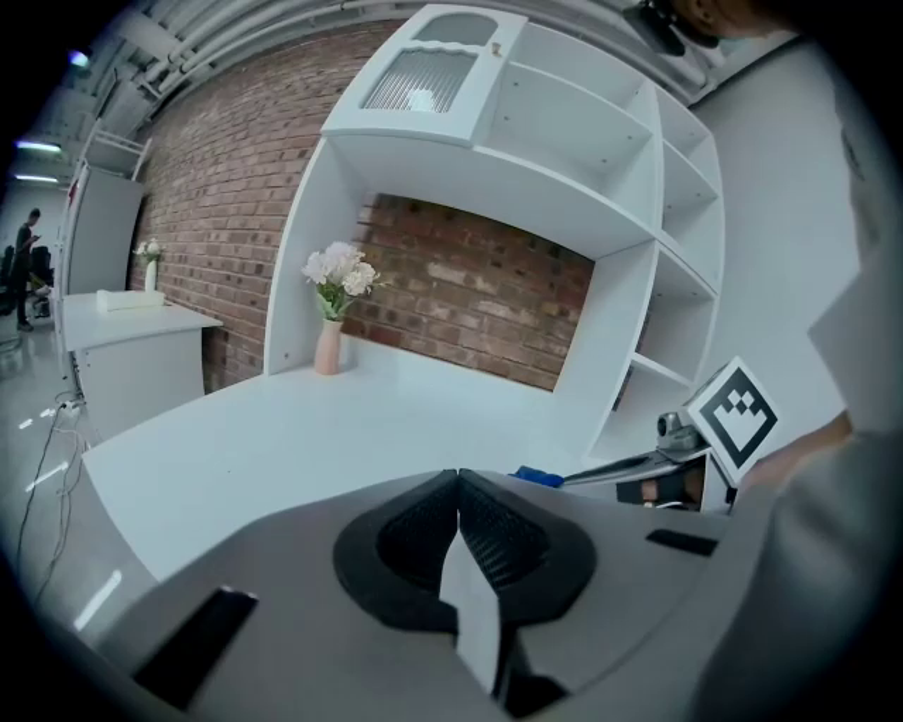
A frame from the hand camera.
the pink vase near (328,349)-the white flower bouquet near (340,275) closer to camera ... The white flower bouquet.
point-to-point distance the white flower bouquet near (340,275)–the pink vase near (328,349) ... 0.18 m.
